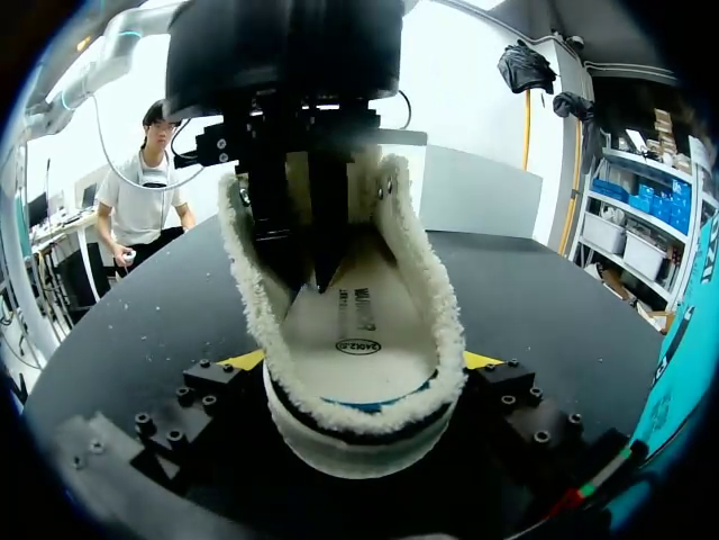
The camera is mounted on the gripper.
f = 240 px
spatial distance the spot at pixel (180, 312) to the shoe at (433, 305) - 171 millimetres
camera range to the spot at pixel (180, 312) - 137 millimetres
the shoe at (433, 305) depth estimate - 93 millimetres
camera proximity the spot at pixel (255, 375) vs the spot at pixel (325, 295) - The spot at pixel (255, 375)
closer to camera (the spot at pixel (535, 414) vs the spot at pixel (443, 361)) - The spot at pixel (535, 414)
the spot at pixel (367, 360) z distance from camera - 87 millimetres
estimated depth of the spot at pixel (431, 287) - 91 millimetres
